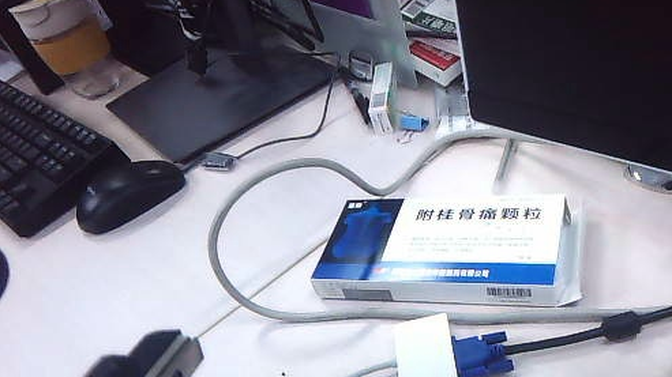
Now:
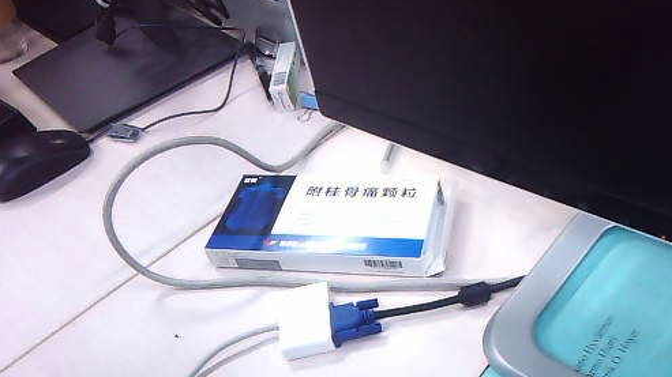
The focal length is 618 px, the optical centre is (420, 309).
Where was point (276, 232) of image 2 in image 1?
[386, 259]
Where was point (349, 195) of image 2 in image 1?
[465, 217]
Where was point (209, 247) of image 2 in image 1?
[315, 276]
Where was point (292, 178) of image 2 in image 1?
[399, 202]
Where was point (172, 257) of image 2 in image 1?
[275, 288]
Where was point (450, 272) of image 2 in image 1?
[586, 301]
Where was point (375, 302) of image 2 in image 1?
[503, 336]
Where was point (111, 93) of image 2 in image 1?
[204, 122]
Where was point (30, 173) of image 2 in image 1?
[126, 204]
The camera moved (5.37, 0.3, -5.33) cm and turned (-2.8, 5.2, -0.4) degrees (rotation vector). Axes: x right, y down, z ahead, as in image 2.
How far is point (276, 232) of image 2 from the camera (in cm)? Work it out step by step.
In image 1: (386, 259)
Lens distortion: small
With the camera's turn undone = (386, 259) rotated by (2.8, -5.2, 0.4) degrees = (329, 227)
Shift in x = 329 - 276 = 53 px
Pixels from centre = 329 - 420 = -91 px
Depth = (focal length * move right - pixels from centre * move ahead) / shift = (618 * 5.37 - (-91) * (-5.33)) / 53 = (3318.66 - 485.03) / 53 = 2833.63 / 53 = 53.5 cm
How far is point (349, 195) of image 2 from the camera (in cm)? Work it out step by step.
In image 1: (465, 217)
Lens distortion: small
With the camera's turn undone = (465, 217) rotated by (2.8, -5.2, 0.4) degrees = (410, 186)
Shift in x = 410 - 349 = 61 px
Pixels from centre = 410 - 420 = -10 px
Depth = (focal length * move right - pixels from centre * move ahead) / shift = (618 * 5.37 - (-10) * (-5.33)) / 61 = (3318.66 - 53.3) / 61 = 3265.36 / 61 = 53.5 cm
